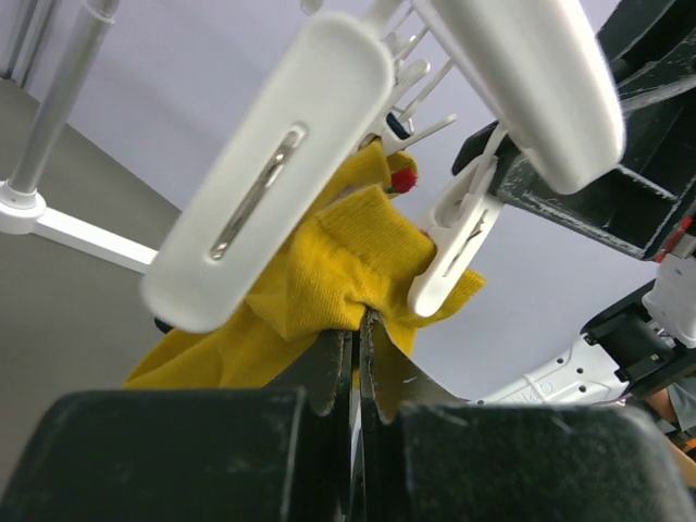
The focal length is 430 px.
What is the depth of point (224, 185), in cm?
7.7
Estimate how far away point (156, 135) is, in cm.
68.4
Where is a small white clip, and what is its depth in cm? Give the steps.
Location: (460, 220)
Edges: (435, 204), (485, 238)
Apparent size = sqrt((485 - 435)**2 + (238 - 204)**2) = 60 px
Actual size ~ 1.9 cm
Depth = focal length * actual size / apparent size = 430 * 1.9 / 60 = 13.6 cm
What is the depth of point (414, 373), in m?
0.088
